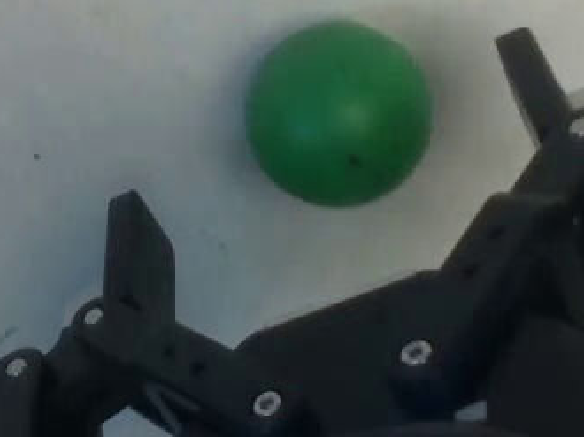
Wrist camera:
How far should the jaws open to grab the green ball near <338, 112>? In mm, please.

43 millimetres

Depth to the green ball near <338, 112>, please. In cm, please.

24.1 centimetres

